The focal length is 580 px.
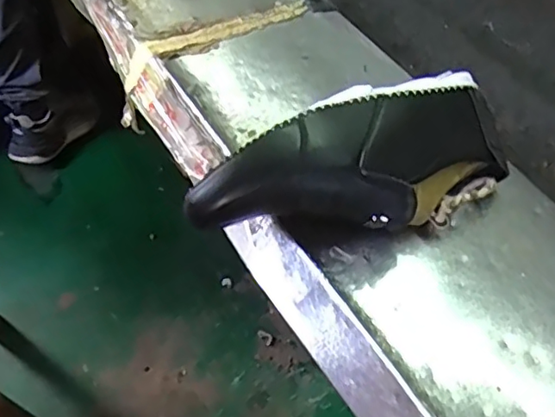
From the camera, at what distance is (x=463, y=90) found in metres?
0.48

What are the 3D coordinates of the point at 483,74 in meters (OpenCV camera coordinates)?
(0.245, -0.159, 0.690)

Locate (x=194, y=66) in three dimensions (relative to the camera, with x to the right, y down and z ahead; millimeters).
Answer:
(-84, -143, 589)

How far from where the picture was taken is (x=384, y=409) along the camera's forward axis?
38.9 cm

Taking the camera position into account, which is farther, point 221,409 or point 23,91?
point 23,91

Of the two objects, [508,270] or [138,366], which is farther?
[138,366]

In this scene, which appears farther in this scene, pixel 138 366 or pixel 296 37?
pixel 138 366

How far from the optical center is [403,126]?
0.43 metres

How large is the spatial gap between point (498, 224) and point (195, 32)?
364 millimetres

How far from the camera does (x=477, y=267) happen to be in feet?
1.47

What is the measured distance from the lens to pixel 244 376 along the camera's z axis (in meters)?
1.11

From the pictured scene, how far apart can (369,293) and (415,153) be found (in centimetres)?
11.0

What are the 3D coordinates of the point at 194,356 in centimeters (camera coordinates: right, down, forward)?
(-16.0, 28.5, 112.3)

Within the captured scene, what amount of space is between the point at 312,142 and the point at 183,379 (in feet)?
2.65

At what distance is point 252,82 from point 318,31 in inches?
4.74

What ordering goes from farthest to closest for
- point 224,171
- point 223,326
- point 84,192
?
1. point 84,192
2. point 223,326
3. point 224,171

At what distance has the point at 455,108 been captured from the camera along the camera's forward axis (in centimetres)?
46.5

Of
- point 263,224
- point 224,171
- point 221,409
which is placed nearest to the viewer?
point 224,171

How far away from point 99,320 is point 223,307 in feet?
0.81

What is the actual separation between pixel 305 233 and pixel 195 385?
72.4 cm

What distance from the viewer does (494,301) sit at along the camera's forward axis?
0.43 meters

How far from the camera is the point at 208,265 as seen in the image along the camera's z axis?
1.23 m

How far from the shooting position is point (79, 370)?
107.8 cm
